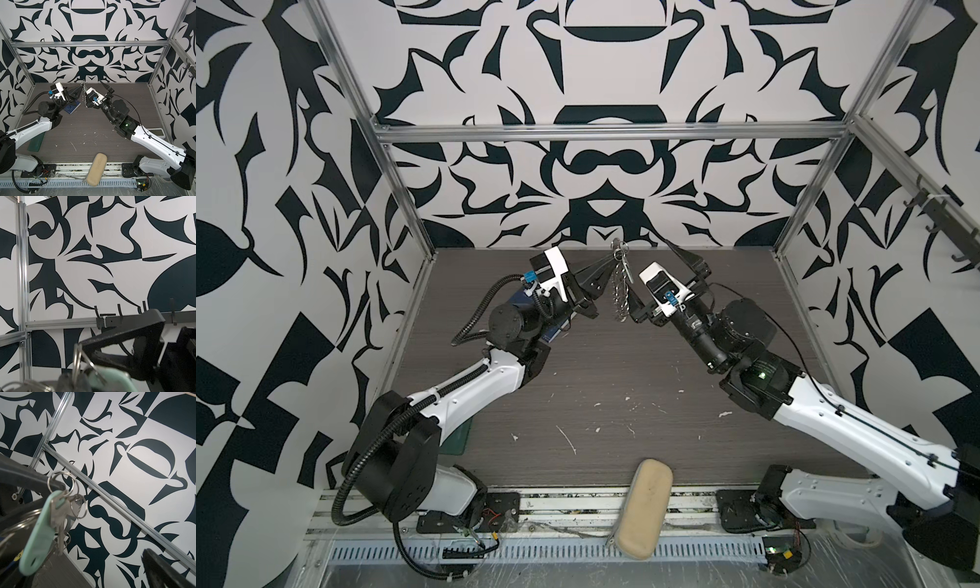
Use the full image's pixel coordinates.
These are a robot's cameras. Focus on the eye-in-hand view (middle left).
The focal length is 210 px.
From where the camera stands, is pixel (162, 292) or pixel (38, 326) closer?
Pixel (162, 292) is closest.

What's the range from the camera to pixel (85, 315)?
Roughly 77.1 cm from the viewpoint.

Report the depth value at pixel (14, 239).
It's about 81.3 cm away.

